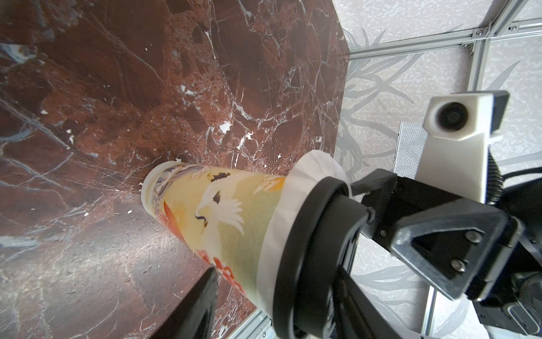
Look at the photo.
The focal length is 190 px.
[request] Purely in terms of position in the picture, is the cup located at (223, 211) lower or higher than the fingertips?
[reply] Higher.
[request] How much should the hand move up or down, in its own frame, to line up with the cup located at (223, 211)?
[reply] Up: 0.020 meters.
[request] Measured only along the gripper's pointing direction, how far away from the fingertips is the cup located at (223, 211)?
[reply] 0.022 meters.
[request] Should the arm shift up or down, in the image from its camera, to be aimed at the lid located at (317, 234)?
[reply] Up.
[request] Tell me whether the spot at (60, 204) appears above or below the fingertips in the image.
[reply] Above.
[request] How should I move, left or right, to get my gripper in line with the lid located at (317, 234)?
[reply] Right.
